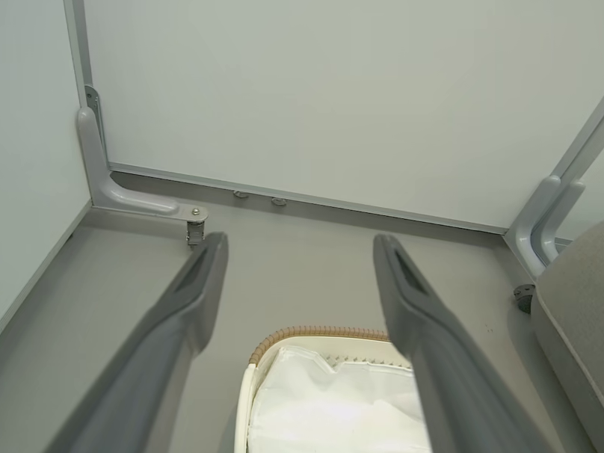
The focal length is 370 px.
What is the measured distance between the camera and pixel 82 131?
0.567m

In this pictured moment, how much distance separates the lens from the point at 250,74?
0.656 metres

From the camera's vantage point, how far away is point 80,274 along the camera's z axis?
0.633 metres

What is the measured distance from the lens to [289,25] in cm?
60.7

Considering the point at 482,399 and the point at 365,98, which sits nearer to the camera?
the point at 482,399

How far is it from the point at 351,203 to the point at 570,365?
492 millimetres

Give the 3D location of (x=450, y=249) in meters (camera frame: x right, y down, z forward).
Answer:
(0.368, 0.056, 0.910)

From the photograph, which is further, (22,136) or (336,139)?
(336,139)

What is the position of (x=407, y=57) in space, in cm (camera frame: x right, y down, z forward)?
(18.8, -30.1, 64.8)

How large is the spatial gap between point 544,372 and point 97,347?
783 millimetres

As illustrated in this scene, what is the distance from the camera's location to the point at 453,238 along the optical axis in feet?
3.103

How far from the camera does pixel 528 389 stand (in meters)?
0.644

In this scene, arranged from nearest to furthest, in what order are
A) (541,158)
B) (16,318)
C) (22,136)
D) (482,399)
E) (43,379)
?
(482,399)
(22,136)
(43,379)
(16,318)
(541,158)

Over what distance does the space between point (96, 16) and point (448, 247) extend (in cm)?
88.2

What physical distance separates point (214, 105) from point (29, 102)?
317mm

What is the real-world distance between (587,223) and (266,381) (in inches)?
35.07

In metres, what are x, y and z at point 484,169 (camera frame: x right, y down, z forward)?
(0.396, -0.124, 0.793)

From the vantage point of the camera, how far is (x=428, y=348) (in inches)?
2.76

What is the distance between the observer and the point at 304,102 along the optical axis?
69.1 cm

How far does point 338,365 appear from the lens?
492mm

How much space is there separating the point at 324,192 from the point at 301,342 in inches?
16.59

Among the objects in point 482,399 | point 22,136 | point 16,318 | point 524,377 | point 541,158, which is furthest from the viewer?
point 541,158
